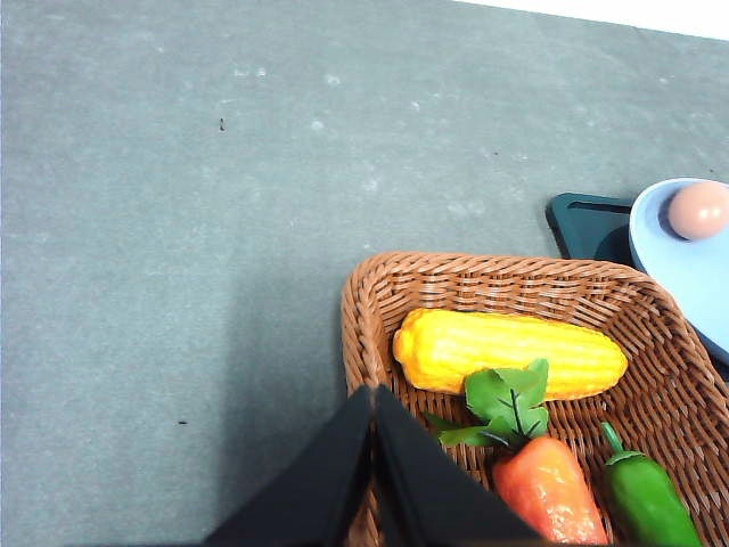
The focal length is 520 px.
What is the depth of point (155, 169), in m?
0.382
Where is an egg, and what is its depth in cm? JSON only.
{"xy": [699, 205], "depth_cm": 41.0}
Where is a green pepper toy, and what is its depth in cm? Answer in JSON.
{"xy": [652, 513], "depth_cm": 24.6}
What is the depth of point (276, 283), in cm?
34.0
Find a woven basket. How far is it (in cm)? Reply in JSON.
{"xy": [666, 410], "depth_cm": 28.7}
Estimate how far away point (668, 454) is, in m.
0.278
